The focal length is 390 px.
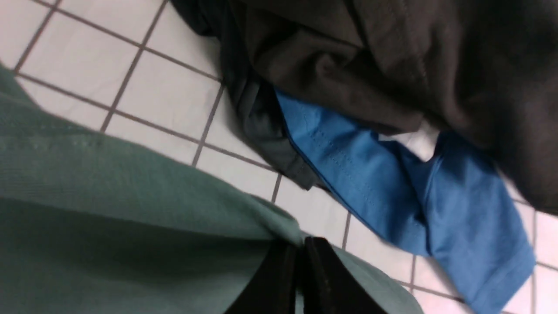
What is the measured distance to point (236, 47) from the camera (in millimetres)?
223

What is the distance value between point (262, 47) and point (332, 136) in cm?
6.6

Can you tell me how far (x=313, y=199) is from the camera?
0.234 metres

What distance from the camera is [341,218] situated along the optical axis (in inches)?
9.33

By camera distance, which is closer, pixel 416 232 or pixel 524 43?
pixel 524 43

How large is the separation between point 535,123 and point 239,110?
153 millimetres

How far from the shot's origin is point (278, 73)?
8.34 inches

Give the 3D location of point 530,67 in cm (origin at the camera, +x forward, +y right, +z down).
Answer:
(18.3, 11.2, -4.4)

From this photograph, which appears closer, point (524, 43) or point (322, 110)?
point (524, 43)

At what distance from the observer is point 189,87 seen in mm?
227

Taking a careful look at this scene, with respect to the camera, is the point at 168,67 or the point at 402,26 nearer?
the point at 402,26

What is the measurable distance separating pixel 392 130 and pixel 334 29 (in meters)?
0.069

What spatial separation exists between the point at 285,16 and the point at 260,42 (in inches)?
0.95

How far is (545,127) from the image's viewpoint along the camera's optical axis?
195mm

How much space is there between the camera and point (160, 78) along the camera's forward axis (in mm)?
222

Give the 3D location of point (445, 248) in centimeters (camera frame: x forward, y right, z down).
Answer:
(24.6, 9.8, 5.2)

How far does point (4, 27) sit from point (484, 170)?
0.972 ft

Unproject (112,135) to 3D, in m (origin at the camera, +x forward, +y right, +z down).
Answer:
(0.199, -0.088, -0.014)

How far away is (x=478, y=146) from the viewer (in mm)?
232

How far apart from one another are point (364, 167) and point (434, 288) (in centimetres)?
8.6

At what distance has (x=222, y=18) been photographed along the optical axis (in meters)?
0.223
